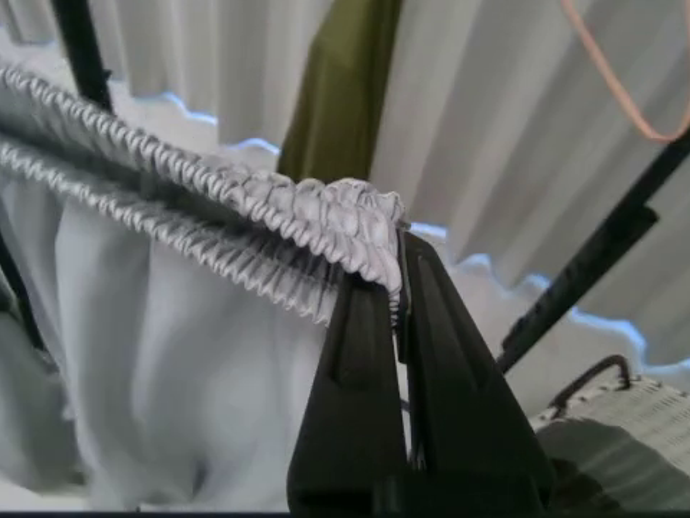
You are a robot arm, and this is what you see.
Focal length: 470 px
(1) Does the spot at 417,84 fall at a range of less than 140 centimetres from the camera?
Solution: Yes
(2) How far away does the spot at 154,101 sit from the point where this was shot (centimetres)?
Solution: 159.5
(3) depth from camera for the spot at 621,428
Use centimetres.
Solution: 76.4
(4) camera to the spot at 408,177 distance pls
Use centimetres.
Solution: 132.4
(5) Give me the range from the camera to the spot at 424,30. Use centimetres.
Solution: 104.9
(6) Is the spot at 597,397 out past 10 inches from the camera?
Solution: Yes
